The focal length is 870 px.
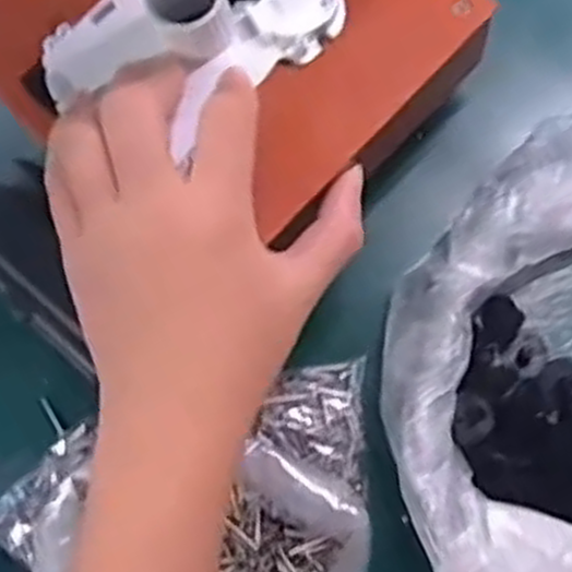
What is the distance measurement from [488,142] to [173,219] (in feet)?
0.550

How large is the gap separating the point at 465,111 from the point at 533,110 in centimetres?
3.1

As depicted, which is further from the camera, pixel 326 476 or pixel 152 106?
pixel 326 476

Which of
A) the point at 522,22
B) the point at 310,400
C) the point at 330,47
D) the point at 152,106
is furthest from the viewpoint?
the point at 522,22

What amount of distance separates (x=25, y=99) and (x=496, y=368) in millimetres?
209

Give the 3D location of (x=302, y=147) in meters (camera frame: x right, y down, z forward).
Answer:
(0.006, -0.049, 0.313)

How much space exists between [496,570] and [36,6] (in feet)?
0.889

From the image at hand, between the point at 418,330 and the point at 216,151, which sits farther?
the point at 418,330

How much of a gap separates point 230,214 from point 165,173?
25 mm

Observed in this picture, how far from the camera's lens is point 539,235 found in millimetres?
342

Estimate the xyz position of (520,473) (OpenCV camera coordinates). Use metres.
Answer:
(0.089, 0.071, 0.328)

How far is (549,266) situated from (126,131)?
18.6 cm

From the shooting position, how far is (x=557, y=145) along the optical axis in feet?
1.112

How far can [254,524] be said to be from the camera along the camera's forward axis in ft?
1.163

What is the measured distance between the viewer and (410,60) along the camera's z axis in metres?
0.322

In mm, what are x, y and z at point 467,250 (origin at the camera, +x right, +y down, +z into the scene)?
(72, -14, 342)

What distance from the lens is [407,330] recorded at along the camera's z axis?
1.132ft

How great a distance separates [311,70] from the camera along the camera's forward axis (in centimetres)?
31.8

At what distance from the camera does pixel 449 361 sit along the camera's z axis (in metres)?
0.334

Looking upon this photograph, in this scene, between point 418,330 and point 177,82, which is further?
point 418,330

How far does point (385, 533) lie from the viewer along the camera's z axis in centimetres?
34.6

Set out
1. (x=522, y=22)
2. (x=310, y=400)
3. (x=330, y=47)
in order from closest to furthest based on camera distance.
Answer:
1. (x=330, y=47)
2. (x=310, y=400)
3. (x=522, y=22)

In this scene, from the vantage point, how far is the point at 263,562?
0.352 metres
